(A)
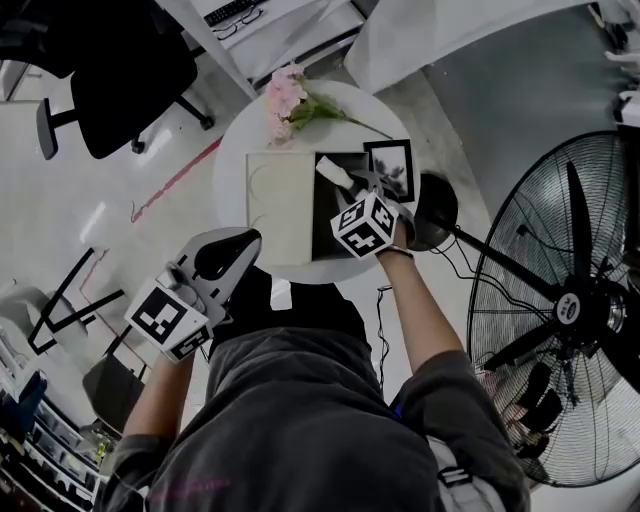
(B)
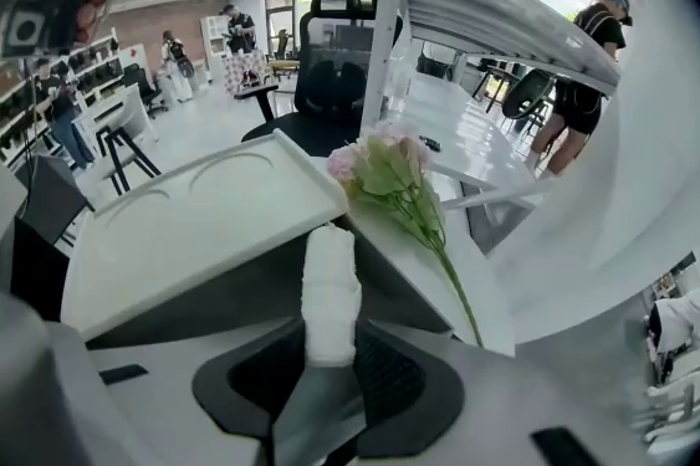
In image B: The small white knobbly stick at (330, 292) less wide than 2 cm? nope
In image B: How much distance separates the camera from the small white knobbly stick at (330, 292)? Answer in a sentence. It's roughly 10.6 cm from the lens.
